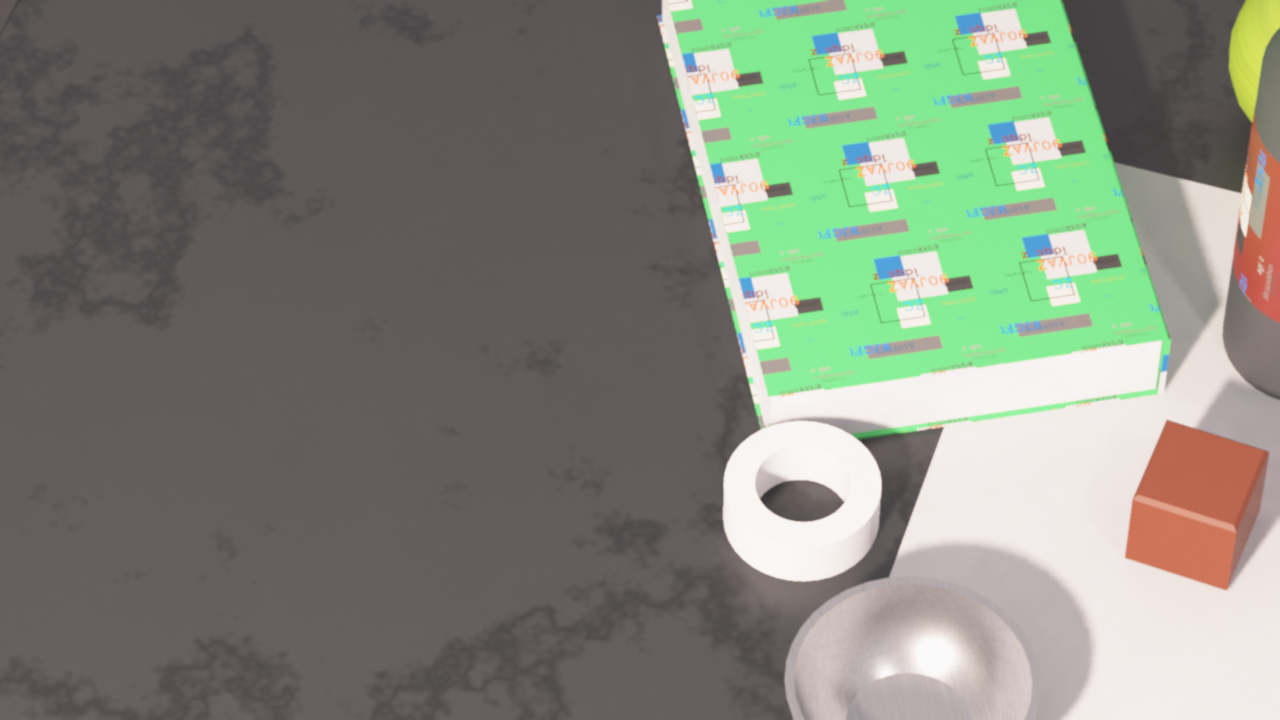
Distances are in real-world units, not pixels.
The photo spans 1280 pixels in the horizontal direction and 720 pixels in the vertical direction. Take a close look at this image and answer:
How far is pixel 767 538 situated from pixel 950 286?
0.117 m

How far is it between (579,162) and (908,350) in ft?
0.526

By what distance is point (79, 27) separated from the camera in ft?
5.802

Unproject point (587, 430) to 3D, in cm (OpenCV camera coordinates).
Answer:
(-1.8, 2.4, 165.4)

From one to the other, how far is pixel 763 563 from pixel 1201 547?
145 millimetres

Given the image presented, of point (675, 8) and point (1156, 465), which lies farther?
point (675, 8)

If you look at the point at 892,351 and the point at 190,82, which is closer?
the point at 892,351

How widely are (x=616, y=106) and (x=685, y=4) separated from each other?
0.045 m

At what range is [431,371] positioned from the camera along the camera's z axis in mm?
1670

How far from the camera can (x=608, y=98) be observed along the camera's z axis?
1747 mm

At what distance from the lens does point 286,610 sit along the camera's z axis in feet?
5.276

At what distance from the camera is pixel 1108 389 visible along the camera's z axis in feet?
5.441

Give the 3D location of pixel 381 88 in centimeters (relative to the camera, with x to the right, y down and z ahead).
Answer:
(-9.3, -9.8, 175.0)

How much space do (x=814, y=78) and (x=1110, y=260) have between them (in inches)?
5.10

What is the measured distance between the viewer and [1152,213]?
1.712 meters

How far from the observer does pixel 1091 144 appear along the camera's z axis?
66.59 inches

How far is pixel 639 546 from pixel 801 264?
4.54 inches

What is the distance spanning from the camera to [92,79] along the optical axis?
1.753 m

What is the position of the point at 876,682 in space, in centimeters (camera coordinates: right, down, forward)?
(7.7, 10.5, 158.4)

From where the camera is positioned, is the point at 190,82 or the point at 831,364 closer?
the point at 831,364

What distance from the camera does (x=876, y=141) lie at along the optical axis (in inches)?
66.63
